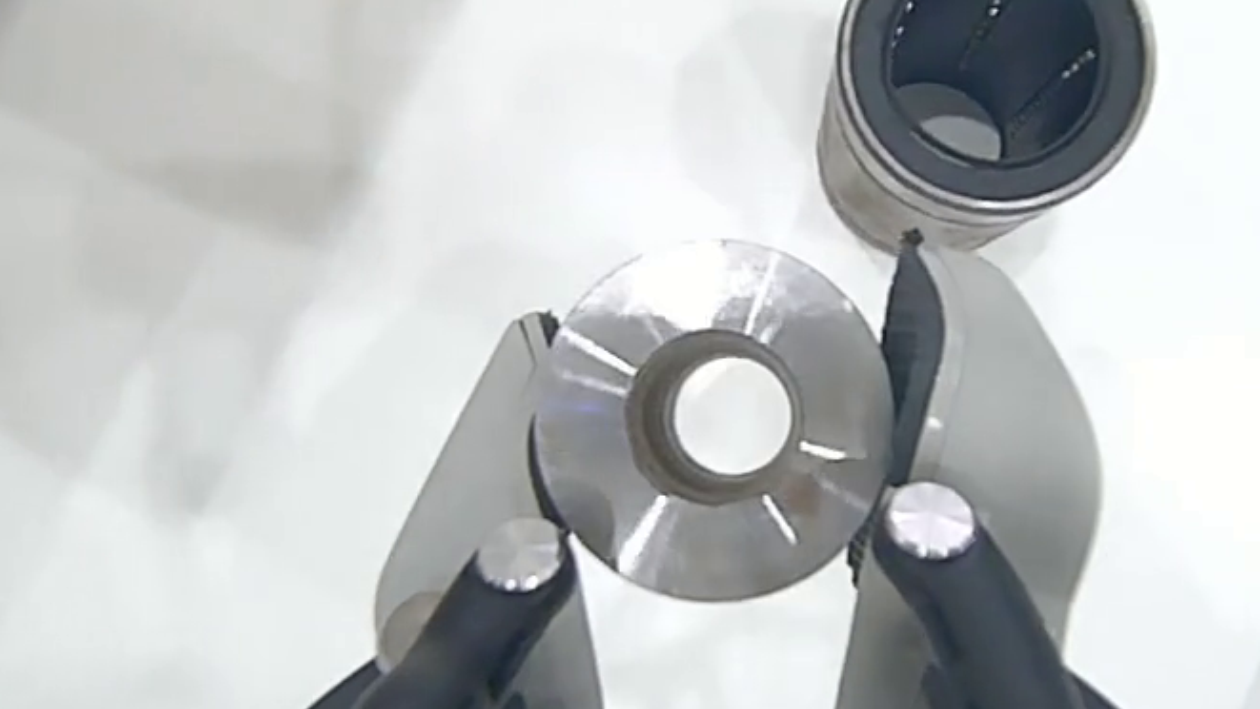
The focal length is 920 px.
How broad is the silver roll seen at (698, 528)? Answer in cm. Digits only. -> 4.0
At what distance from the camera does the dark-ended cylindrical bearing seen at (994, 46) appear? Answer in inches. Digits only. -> 7.2
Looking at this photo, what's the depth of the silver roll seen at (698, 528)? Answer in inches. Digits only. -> 4.1
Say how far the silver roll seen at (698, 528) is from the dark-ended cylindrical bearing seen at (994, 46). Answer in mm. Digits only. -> 124
